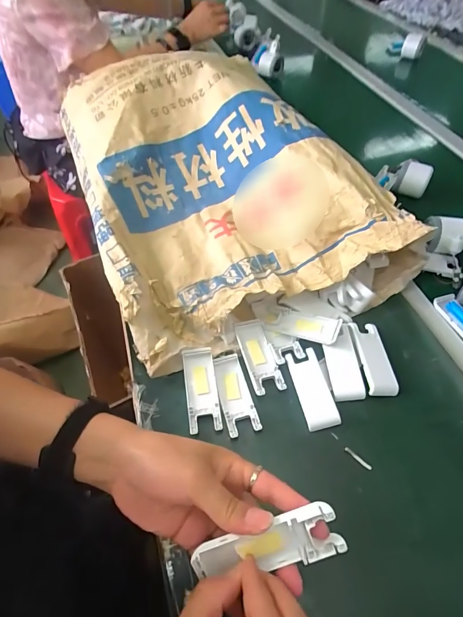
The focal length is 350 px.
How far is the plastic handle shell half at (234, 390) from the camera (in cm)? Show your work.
Opposite edges: (214, 358), (238, 436)
Real size ≈ 10.1 cm
Apparent size = √((238 - 214)² + (436 - 358)²) = 82 px
Depth = focal length × real size / apparent size = 350 × 10.1 / 82 = 43.1 cm
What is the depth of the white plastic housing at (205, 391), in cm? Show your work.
Opposite edges: (187, 350), (196, 435)
Real size ≈ 10.6 cm
Apparent size = √((196 - 187)² + (435 - 350)²) = 85 px
Depth = focal length × real size / apparent size = 350 × 10.6 / 85 = 43.6 cm
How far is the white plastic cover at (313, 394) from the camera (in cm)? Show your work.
Opposite edges: (307, 348), (333, 427)
Real size ≈ 10.3 cm
Apparent size = √((333 - 307)² + (427 - 348)²) = 83 px
Depth = focal length × real size / apparent size = 350 × 10.3 / 83 = 43.4 cm
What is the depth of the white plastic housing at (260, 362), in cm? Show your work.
Opposite edges: (240, 322), (265, 394)
Real size ≈ 10.0 cm
Apparent size = √((265 - 240)² + (394 - 322)²) = 76 px
Depth = focal length × real size / apparent size = 350 × 10.0 / 76 = 46.1 cm
